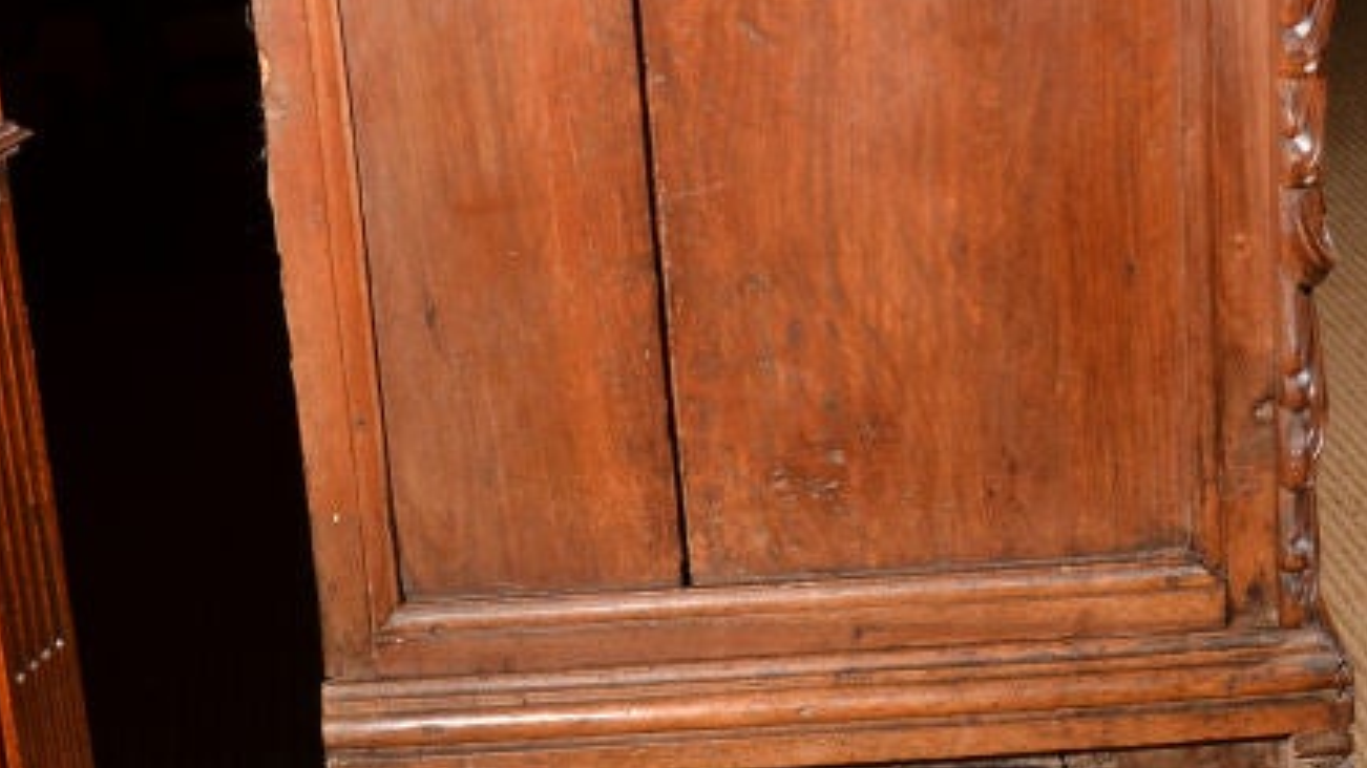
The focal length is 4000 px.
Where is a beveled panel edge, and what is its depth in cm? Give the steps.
Location: (804, 618)
Endpoints: (376, 643), (1220, 593)
Size in pixels = √((1220 - 376)² + (643 - 593)²) = 845 px
True size ≈ 52.9 cm
Depth = focal length · true size / size in pixels = 4000 · 52.9 / 845 = 250.4 cm
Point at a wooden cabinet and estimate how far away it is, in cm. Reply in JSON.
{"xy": [798, 58], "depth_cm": 242.2}
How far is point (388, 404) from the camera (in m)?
2.472
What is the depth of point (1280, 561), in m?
2.498
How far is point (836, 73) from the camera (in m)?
2.425
